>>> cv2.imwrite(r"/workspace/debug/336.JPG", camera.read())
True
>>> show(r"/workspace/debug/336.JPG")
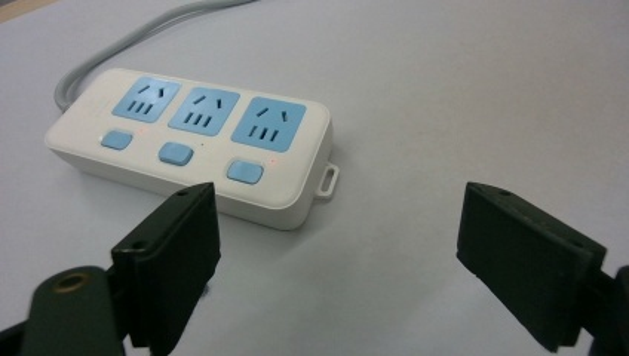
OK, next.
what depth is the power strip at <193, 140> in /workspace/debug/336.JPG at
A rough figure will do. 18 cm
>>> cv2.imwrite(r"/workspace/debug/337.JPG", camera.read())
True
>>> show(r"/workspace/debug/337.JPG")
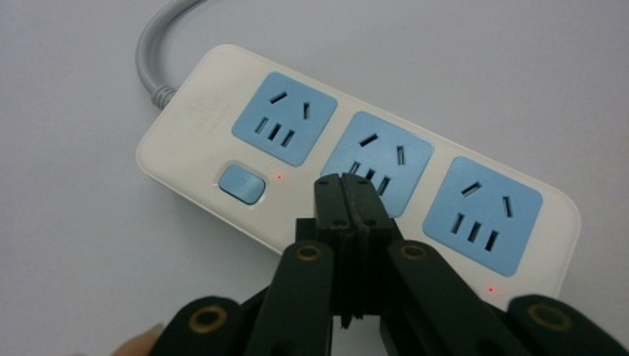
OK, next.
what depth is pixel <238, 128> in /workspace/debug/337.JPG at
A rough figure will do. 13 cm
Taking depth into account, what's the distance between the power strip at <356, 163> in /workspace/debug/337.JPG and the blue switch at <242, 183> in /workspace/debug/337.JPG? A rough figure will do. 5 cm
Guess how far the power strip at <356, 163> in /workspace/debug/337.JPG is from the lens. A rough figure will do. 12 cm
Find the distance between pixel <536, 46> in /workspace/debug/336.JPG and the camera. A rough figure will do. 24 cm
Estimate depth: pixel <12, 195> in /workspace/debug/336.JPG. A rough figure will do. 21 cm
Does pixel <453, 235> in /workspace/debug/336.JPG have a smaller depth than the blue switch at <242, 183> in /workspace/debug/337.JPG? no
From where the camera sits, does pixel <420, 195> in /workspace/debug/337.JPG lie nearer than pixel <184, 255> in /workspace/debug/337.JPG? yes
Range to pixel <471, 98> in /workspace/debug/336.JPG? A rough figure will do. 22 cm
